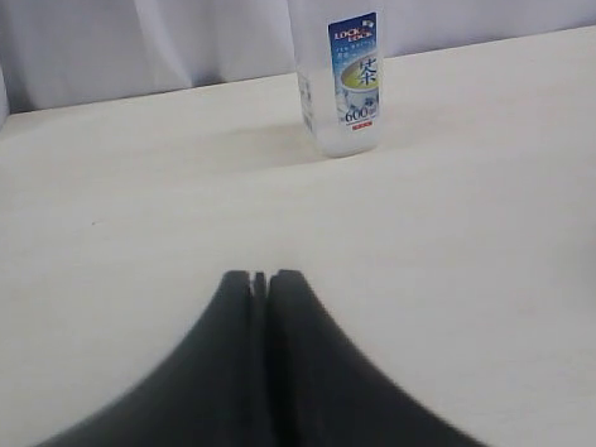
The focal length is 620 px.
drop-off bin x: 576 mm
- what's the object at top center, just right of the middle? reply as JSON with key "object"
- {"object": "clear plastic container"}
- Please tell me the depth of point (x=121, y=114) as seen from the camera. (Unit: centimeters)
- About 63.3 cm
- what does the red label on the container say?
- label's mostly blue; it says LOCK & LOCK
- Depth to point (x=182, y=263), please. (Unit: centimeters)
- About 43.1 cm
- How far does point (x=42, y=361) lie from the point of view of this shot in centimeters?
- About 37.1 cm
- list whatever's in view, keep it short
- labelled clear container, white table, pale curtain or cloth, dark gripper
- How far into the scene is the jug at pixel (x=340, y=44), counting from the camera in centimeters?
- About 45.8 cm
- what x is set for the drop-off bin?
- The drop-off bin x is set to 576 mm.
